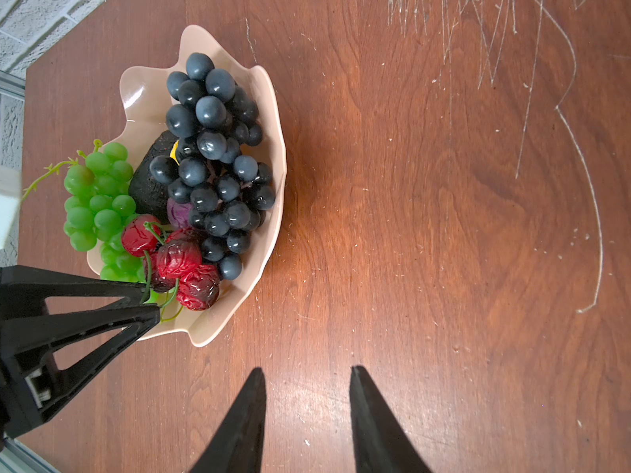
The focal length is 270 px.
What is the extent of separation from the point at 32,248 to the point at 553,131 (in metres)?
0.780

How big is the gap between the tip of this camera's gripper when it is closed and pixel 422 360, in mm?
131

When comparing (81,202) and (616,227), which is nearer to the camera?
(616,227)

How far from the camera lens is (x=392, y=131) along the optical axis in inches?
8.15

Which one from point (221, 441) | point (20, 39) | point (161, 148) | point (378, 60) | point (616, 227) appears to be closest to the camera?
point (221, 441)

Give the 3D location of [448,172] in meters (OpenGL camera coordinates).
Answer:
(0.093, 0.043, -0.189)

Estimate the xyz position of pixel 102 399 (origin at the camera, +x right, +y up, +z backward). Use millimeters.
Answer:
(-303, -217, -371)

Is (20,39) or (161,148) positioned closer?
(161,148)

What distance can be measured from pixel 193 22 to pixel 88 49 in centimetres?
26.8

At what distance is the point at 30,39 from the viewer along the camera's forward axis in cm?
48.1

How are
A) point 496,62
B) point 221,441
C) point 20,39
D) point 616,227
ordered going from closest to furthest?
point 221,441, point 616,227, point 496,62, point 20,39

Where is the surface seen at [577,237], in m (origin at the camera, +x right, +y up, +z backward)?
(0.152, 0.000, -0.159)

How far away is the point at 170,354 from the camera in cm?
31.1

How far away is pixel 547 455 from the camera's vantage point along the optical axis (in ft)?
0.533

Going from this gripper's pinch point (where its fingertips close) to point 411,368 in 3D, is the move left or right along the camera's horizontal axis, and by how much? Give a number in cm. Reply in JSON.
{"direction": "right", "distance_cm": 7.3}

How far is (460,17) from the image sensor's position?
189 mm

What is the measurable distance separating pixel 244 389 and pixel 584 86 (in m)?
0.233

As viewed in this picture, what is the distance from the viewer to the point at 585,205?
15.8cm

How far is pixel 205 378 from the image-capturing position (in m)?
0.284

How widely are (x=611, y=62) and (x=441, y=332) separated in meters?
0.178

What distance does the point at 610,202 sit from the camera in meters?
0.154

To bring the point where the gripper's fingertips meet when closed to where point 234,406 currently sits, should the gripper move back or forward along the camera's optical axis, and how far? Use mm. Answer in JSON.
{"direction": "back", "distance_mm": 20}

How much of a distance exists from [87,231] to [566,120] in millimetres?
361

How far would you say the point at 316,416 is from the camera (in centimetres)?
22.7

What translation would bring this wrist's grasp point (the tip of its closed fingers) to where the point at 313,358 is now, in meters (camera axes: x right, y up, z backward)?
(0.002, -0.049, -0.135)

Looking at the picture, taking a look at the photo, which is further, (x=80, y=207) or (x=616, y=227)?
(x=80, y=207)

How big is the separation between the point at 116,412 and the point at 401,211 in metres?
0.439
